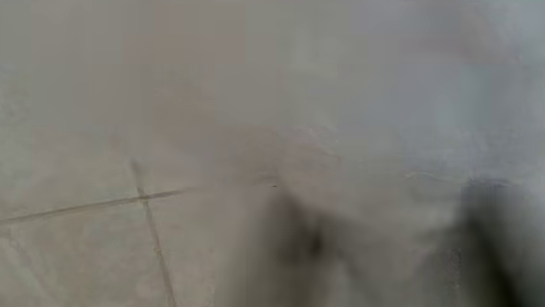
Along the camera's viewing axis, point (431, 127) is 38.9 centimeters out.
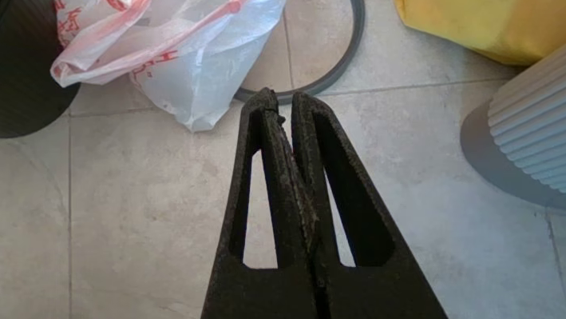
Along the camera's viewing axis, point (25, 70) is 51.2 centimeters out.
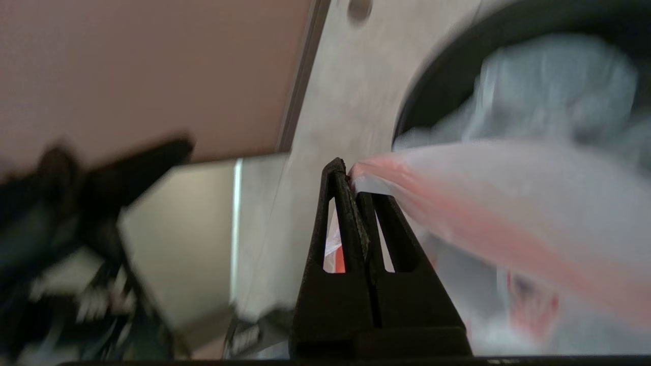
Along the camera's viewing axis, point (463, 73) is 27.7 centimeters out.
